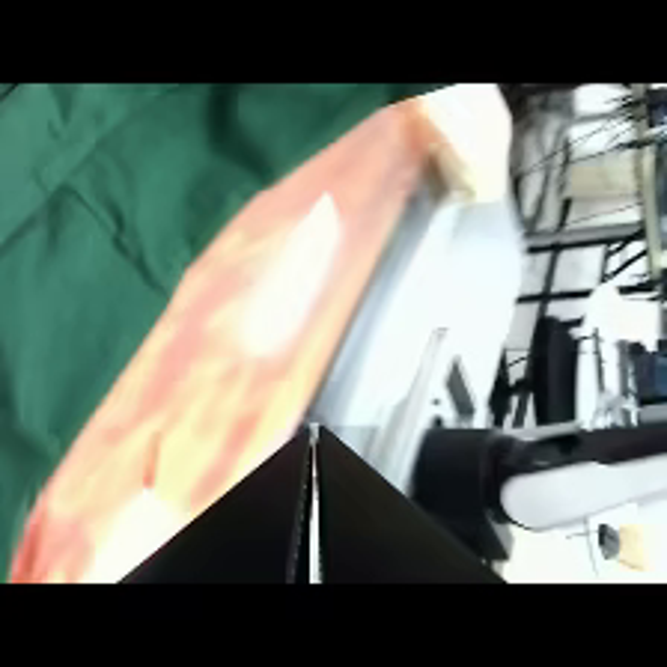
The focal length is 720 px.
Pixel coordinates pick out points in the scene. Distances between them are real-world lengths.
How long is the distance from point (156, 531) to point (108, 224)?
0.188 metres

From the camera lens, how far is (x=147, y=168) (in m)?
0.431

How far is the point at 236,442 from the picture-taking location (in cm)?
51.3

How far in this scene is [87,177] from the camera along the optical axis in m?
0.393

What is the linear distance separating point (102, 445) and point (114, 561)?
0.069 meters

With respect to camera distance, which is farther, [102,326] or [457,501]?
[457,501]

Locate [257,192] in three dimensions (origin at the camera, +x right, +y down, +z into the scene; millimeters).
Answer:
(-39, -112, 524)

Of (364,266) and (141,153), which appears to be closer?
(141,153)

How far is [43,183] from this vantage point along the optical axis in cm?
36.8

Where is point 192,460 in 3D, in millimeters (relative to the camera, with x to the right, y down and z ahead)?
(-78, 76, 473)

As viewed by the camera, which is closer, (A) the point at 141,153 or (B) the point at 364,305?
(A) the point at 141,153

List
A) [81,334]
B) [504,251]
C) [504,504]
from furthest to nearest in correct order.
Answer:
[504,251] > [504,504] > [81,334]

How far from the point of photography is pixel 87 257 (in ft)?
1.281

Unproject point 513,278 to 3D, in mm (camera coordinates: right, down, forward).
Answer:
(307, -101, 1084)

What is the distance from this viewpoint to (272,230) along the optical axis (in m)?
0.550

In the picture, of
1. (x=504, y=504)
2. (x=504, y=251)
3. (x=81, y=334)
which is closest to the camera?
(x=81, y=334)

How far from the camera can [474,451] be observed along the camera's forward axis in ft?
2.162

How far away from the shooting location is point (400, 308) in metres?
0.732

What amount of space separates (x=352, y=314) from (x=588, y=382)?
1.081m

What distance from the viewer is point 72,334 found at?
0.382 metres

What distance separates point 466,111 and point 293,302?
0.378 meters

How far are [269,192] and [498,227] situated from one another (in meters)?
0.573

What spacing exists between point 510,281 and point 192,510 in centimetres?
73.8
